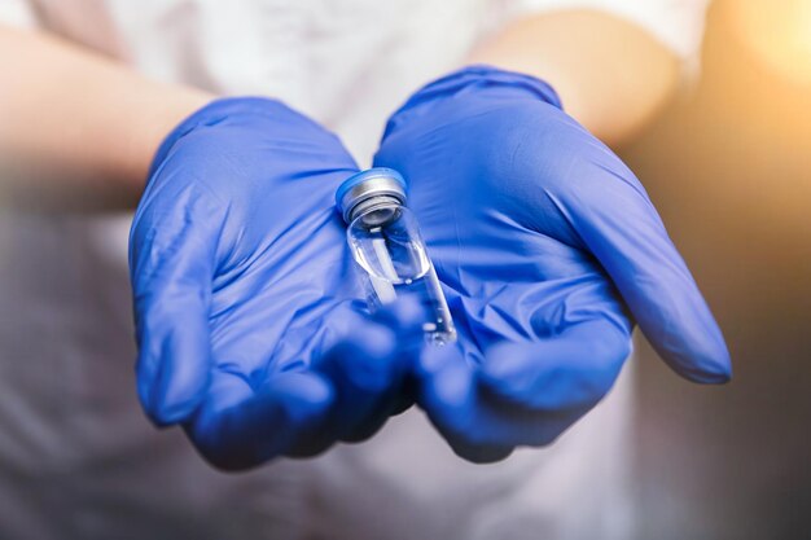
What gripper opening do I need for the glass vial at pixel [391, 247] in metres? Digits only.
0.022
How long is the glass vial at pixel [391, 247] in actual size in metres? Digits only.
0.061
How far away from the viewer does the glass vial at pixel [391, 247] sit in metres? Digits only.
0.389
